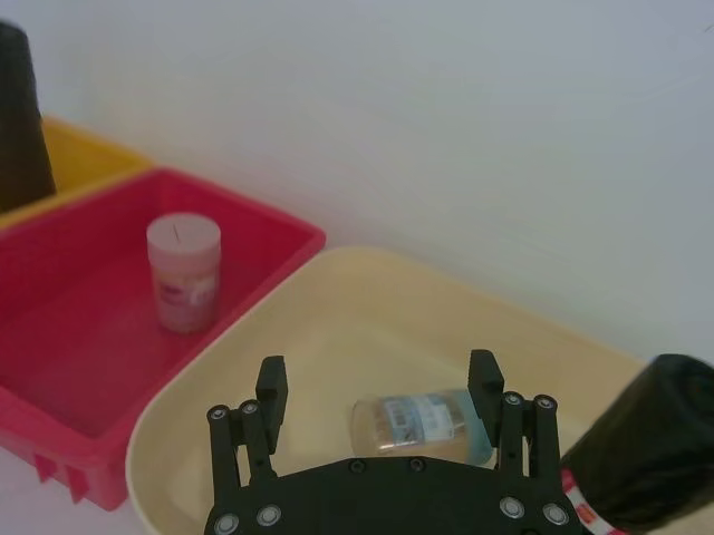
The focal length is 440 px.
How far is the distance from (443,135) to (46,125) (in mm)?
360

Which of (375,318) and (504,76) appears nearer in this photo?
(504,76)

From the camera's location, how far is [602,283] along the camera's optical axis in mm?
337

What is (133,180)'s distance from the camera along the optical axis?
352mm

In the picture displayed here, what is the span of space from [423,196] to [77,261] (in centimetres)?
27.4

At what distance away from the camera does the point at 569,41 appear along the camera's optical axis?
269 mm

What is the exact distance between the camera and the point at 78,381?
0.27 metres

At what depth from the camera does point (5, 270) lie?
28.2 cm

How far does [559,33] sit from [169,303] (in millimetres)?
306

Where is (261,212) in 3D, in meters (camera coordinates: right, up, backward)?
(-0.080, 0.045, -0.359)

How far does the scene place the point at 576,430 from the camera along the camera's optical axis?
308 mm

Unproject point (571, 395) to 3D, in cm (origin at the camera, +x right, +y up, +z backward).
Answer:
(14.9, -9.0, -30.6)

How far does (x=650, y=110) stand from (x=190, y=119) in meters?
0.38

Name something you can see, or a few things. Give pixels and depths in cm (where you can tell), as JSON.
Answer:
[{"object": "garbage bag", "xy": [642, 451]}, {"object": "jar", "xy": [424, 421]}, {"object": "cream tub", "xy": [336, 290], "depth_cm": 33.4}]

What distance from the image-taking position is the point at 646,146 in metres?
0.28

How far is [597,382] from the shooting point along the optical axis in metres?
0.29

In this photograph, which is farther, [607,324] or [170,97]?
[170,97]
